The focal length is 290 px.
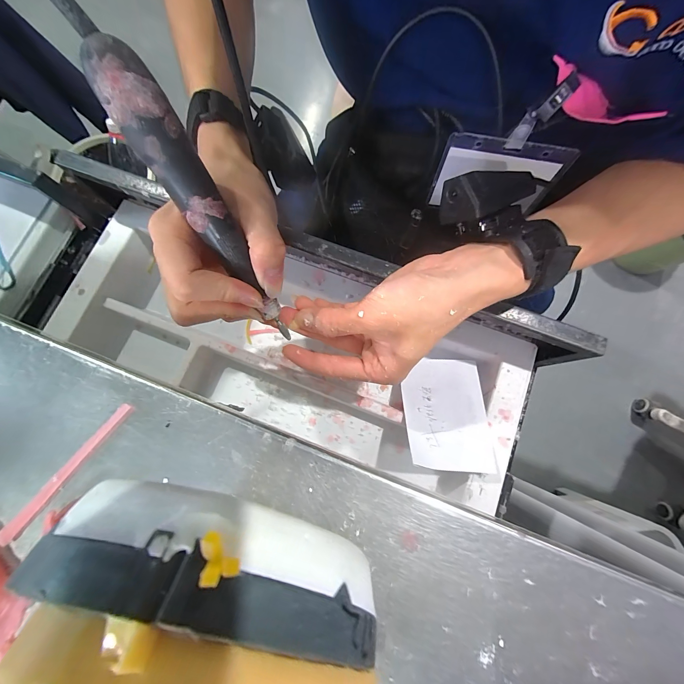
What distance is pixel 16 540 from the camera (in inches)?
4.69

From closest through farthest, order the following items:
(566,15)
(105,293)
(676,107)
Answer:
1. (566,15)
2. (676,107)
3. (105,293)

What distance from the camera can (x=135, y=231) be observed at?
0.310 m

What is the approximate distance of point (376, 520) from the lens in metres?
0.122

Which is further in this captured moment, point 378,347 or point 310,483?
point 378,347

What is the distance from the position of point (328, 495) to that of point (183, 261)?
0.139m

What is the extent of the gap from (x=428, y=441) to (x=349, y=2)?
354mm

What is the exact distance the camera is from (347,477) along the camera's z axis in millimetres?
127

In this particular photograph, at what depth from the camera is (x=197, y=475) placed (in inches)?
4.95

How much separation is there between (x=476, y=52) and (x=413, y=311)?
21.7 centimetres

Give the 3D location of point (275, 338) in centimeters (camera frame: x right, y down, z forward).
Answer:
(-7.1, -0.4, 31.6)

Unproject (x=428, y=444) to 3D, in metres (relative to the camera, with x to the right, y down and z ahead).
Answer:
(0.075, 0.088, 0.252)

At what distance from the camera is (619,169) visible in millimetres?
226

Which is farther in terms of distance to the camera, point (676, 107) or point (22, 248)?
point (22, 248)

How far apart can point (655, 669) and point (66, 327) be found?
0.449m

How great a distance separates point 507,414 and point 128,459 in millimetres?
272

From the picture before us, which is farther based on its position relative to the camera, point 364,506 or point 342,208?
point 342,208

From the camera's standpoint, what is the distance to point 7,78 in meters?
0.686

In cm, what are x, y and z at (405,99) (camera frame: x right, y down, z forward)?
(5.7, -21.8, 26.5)

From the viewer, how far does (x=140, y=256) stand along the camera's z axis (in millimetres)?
325

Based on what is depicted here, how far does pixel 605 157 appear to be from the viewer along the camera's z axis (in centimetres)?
22.9

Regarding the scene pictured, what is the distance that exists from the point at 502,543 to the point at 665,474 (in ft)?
4.133

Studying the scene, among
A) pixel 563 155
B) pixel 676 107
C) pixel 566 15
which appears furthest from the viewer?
pixel 563 155
